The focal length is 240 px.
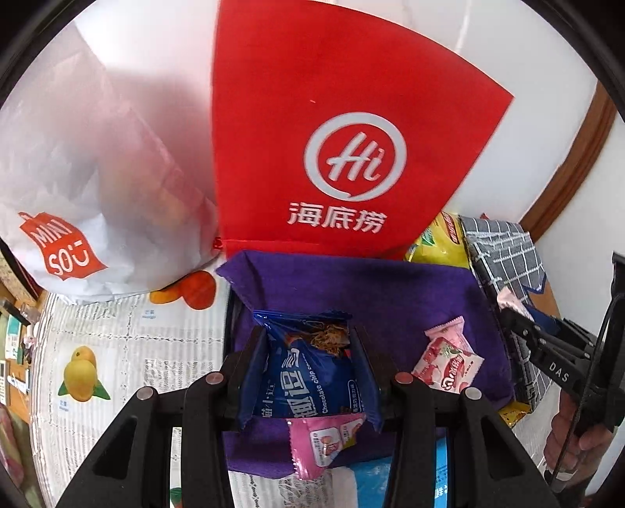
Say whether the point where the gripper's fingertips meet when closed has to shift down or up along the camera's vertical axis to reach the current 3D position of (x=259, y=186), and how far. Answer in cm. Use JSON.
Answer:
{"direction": "up", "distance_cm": 10.5}

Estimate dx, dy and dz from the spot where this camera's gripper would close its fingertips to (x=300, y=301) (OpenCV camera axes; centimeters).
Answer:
(-0.8, -0.3, 13.0)

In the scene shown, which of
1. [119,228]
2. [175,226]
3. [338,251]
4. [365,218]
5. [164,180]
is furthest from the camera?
[338,251]

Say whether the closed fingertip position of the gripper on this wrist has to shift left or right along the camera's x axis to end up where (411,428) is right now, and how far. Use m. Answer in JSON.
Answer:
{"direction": "right", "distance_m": 0.029}

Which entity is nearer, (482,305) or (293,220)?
(293,220)

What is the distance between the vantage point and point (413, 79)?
0.367ft

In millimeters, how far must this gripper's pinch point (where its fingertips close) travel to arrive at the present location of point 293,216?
125

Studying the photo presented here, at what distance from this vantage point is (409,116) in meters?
0.138

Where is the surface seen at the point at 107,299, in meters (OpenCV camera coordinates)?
(-0.234, 0.032, 0.206)

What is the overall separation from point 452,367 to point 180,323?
0.294 m

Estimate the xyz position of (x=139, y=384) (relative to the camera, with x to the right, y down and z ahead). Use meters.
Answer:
(-0.164, 0.110, 0.172)

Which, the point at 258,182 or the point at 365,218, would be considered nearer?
the point at 258,182

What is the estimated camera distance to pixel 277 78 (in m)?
0.113

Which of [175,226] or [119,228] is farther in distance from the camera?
[175,226]

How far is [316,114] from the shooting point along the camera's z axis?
0.457ft

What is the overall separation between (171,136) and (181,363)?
249mm

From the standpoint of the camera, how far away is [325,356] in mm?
109

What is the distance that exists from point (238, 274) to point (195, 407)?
17.7 centimetres

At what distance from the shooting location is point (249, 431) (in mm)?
165

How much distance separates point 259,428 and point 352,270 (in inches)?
7.65

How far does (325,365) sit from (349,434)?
0.077m

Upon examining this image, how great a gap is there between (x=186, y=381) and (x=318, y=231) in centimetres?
19.7

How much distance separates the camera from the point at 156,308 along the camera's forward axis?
22.3 centimetres

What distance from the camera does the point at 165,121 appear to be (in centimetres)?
19.6

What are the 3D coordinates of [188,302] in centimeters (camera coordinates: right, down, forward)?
(-13.0, 3.3, 23.7)

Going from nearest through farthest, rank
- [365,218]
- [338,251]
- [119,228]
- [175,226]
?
[119,228]
[175,226]
[365,218]
[338,251]

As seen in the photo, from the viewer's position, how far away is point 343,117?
0.142 meters
